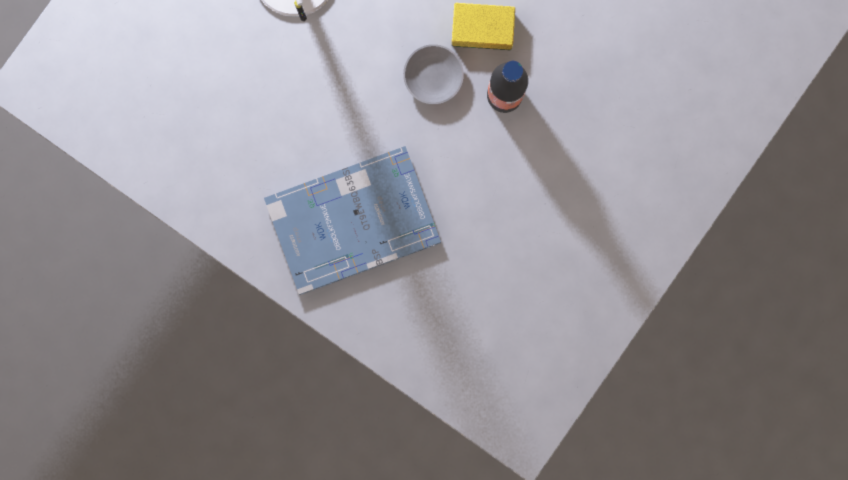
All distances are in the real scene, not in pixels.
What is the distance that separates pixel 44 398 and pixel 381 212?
3.640ft

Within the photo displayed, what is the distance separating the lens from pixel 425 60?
2.381 m

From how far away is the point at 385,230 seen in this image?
234.9cm

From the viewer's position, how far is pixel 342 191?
2353mm

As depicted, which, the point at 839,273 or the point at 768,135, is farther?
the point at 839,273

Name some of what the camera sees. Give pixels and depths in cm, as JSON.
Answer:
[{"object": "bowl", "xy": [433, 74], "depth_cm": 238.1}, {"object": "bottle", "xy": [507, 87], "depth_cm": 220.8}]

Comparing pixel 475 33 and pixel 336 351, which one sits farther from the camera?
pixel 336 351

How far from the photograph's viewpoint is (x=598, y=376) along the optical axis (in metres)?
2.354

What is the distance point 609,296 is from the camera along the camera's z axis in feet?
7.749

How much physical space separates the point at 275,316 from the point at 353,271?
774 millimetres

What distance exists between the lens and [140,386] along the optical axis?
307.5 centimetres

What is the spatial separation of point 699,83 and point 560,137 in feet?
0.819

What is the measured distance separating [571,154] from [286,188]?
47.8 cm

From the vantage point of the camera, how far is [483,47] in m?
2.377

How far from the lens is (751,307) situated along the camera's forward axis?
3081 millimetres

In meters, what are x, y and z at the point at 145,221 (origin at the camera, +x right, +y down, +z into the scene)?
(-0.605, -0.040, 3.096)

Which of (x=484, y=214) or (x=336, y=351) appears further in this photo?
(x=336, y=351)

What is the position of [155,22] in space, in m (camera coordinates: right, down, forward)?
(-0.450, -0.365, 2.392)
